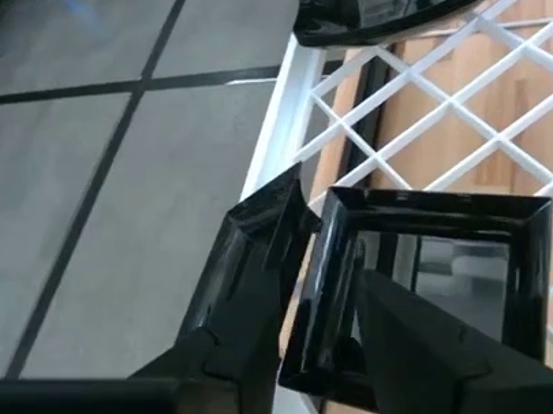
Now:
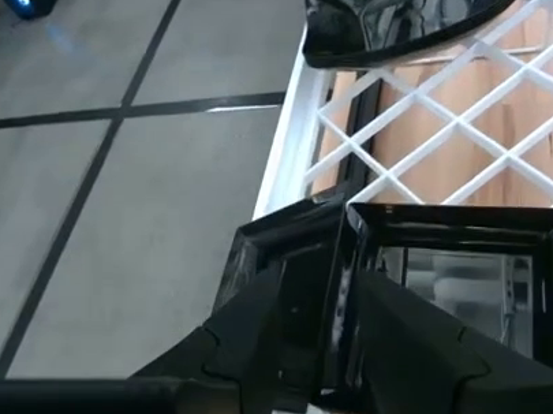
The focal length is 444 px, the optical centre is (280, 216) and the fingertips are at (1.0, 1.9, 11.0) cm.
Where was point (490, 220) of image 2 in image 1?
[468, 207]
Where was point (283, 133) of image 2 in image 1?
[274, 114]
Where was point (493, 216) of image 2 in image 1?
[471, 203]
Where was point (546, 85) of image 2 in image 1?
[545, 63]
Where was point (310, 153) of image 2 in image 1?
[302, 134]
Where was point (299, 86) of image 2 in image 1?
[292, 66]
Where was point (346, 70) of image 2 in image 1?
[340, 47]
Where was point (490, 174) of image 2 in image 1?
[479, 157]
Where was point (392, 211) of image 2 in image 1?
[370, 196]
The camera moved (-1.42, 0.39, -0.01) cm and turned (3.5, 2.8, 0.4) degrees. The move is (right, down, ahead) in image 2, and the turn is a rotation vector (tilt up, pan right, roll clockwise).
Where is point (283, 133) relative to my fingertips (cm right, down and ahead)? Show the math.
Same point in image 1: (274, 114)
Lens distortion: small
Corrected for the turn = (274, 114) rotated by (-3.5, -2.8, -0.4) degrees = (252, 142)
Shift in x = 252 - 283 = -31 px
Pixels from centre = 252 - 280 = -28 px
Depth = (focal length × move right - pixels from centre × move ahead) / shift = (444 × (-1.42) - (-28) × (-0.01)) / (-31) = (-630.48 - 0.28) / (-31) = -630.76 / (-31) = 20.3 cm
Right of the camera = (x - centre x) × depth / focal length = (283 - 280) × 20.3 / 444 = 0.1 cm
Down from the camera = (y - centre y) × depth / focal length = (133 - 216) × 20.3 / 444 = -3.8 cm
Offset = (right, down, depth) - fingertips = (0.1, -3.8, 20.3) - (1.0, 1.9, 11.0) = (-0.9, -5.7, 9.3) cm
If I closed now, would that point be between the fingertips? no
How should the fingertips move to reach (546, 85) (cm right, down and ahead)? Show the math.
Same point in image 1: (545, 63)
Lens distortion: small
Corrected for the turn = (545, 63) rotated by (-3.5, -2.8, -0.4) degrees = (511, 95)
Shift in x = 511 - 546 = -35 px
Pixels from centre = 511 - 280 = 231 px
Depth = (focal length × move right - pixels from centre × move ahead) / shift = (444 × (-1.42) - 231 × (-0.01)) / (-35) = (-630.48 - (-2.31)) / (-35) = -628.17 / (-35) = 17.9 cm
Right of the camera ≈ 10.9 cm
Down from the camera ≈ -5.4 cm
Offset = (right, down, depth) - fingertips = (10.9, -5.4, 17.9) - (1.0, 1.9, 11.0) = (9.9, -7.3, 6.9) cm
If I closed now, would that point be between the fingertips? no
